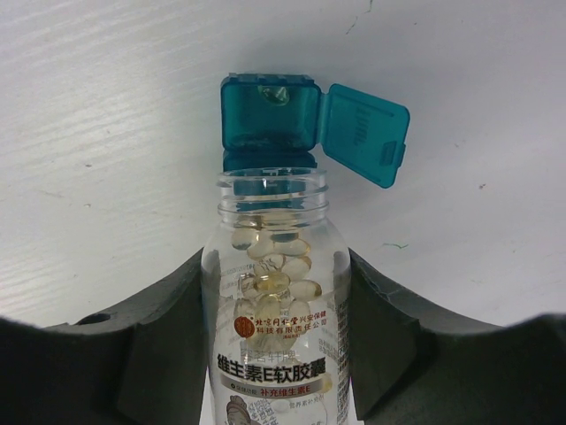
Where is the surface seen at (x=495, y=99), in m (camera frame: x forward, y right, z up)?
(0.170, 0.106, 0.057)

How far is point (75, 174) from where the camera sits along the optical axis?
153 millimetres

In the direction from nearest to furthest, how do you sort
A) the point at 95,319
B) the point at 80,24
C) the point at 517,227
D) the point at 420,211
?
the point at 95,319, the point at 80,24, the point at 420,211, the point at 517,227

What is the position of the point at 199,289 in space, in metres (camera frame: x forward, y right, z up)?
(0.111, -0.027, -0.025)

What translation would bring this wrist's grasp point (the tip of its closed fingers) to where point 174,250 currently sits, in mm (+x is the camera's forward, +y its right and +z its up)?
(35, -56, -3)

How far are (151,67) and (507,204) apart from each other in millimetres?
211

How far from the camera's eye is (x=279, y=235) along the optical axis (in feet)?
0.342

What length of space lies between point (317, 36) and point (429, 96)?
0.063 m

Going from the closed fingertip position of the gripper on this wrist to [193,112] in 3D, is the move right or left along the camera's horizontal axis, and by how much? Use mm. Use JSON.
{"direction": "left", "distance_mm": 37}

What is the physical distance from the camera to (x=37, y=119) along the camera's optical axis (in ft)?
0.452

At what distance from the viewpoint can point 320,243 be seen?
10.7 centimetres

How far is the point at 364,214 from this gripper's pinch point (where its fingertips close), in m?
0.068

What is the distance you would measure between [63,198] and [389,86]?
6.24 inches

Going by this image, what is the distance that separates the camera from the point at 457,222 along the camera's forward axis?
0.211m

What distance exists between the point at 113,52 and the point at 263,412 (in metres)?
0.136

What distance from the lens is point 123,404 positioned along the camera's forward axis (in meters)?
0.064

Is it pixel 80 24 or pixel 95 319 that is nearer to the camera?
pixel 95 319

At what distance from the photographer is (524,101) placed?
0.568 ft

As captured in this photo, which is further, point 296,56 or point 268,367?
point 296,56

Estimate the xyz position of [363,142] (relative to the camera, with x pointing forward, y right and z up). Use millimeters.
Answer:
(120, 28, 25)

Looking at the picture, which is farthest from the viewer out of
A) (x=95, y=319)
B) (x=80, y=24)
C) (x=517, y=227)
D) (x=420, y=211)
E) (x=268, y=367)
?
(x=517, y=227)

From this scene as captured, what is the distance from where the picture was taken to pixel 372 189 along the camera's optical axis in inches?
7.32

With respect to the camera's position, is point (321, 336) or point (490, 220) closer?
point (321, 336)

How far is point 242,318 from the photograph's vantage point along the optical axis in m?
0.098

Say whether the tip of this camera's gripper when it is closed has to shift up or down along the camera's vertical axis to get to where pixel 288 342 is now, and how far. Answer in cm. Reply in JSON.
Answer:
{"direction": "down", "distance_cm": 2.0}

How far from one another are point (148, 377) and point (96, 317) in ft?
0.063
